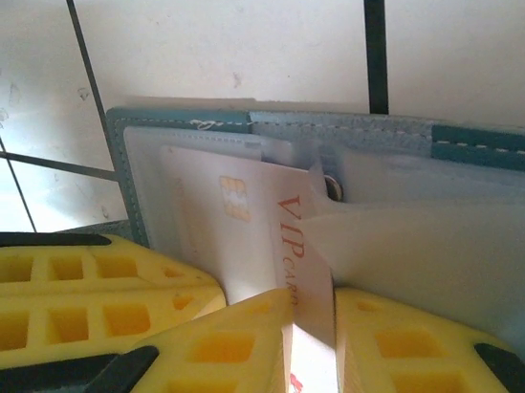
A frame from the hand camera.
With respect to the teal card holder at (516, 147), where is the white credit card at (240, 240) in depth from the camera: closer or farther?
farther

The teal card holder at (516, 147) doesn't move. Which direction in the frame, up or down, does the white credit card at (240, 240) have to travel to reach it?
up

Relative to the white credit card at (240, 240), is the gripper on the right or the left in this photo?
right

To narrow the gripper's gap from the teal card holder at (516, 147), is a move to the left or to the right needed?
right

